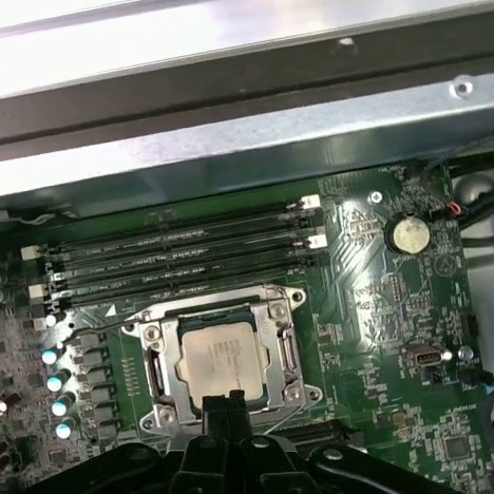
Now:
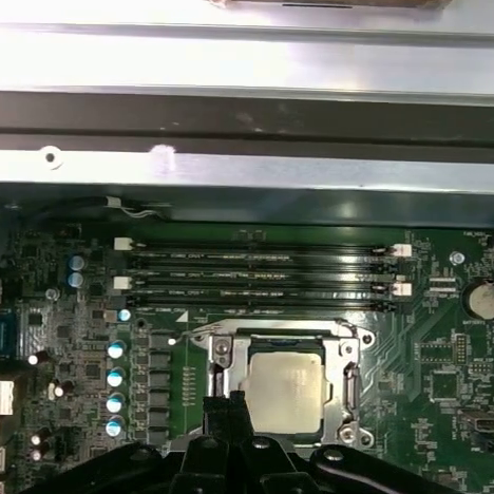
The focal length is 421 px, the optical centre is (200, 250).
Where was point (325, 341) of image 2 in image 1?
[253, 307]
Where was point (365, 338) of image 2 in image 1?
[296, 296]
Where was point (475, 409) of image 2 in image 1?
[419, 344]
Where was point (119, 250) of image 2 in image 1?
[29, 260]
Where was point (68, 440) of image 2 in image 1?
[24, 450]
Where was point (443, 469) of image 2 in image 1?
[397, 408]
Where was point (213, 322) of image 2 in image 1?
[141, 310]
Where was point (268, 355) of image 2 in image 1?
[199, 332]
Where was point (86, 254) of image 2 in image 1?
[3, 269]
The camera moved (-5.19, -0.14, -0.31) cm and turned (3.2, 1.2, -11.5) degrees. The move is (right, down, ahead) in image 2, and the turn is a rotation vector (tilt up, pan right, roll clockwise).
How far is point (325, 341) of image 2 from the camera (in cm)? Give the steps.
In image 1: (253, 307)
Lens distortion: small
Without the rotation = (253, 307) rotated by (-3.2, -1.2, 11.5) degrees = (230, 340)
Disparity in x = 230 - 325 = -95 px
Pixels from centre = 230 - 200 = 30 px
Depth = (focal length * move right - pixels from centre * move ahead) / disparity = (421 * (-5.19) - 30 * (-0.31)) / (-95) = (-2184.99 - (-9.3)) / (-95) = -2175.69 / (-95) = 22.9 cm
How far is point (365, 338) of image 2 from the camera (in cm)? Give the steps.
In image 1: (296, 296)
Lens distortion: small
Without the rotation = (296, 296) rotated by (-3.2, -1.2, 11.5) degrees = (274, 337)
Disparity in x = 274 - 365 = -91 px
Pixels from centre = 274 - 200 = 74 px
Depth = (focal length * move right - pixels from centre * move ahead) / disparity = (421 * (-5.19) - 74 * (-0.31)) / (-91) = (-2184.99 - (-22.94)) / (-91) = -2162.05 / (-91) = 23.8 cm
